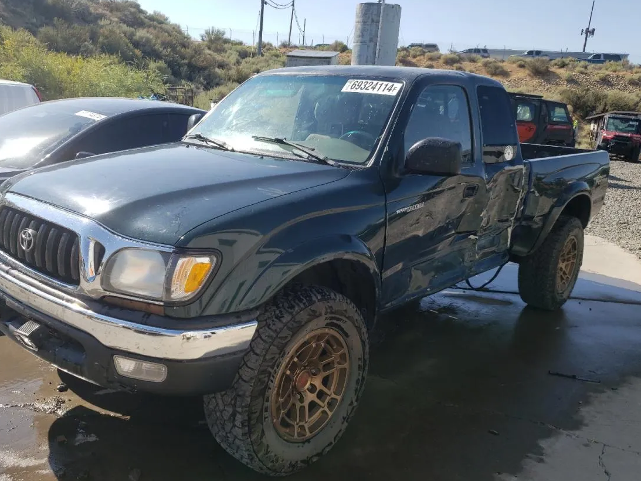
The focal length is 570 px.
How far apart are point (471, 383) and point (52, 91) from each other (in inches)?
515

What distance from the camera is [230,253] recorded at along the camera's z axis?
7.19 feet

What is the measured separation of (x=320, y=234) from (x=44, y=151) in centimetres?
298

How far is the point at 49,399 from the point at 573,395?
3.23 meters

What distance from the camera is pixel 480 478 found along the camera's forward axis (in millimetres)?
2747

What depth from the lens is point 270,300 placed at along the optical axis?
238cm

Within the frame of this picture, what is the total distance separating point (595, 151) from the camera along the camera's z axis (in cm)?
550

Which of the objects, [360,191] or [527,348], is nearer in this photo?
[360,191]

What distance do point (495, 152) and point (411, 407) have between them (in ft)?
5.97

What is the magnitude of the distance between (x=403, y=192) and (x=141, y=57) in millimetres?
28324

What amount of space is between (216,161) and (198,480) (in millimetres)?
1578

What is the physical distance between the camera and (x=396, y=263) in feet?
10.2

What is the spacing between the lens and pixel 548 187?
4.59m

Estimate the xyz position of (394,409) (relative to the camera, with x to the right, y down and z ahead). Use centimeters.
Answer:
(44, 99, 334)

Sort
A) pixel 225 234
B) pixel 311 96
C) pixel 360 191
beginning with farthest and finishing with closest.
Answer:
pixel 311 96 → pixel 360 191 → pixel 225 234

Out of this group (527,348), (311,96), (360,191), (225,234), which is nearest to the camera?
(225,234)

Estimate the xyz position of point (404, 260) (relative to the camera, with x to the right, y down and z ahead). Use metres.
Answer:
(0.46, 0.11, 3.15)

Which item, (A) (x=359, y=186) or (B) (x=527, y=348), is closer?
(A) (x=359, y=186)

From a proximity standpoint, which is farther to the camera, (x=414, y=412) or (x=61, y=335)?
(x=414, y=412)

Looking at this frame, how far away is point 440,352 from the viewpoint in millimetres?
4211

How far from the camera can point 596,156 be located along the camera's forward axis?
535cm

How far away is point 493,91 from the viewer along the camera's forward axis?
409 cm

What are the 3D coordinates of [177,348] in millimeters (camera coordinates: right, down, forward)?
(-532, 402, 2082)
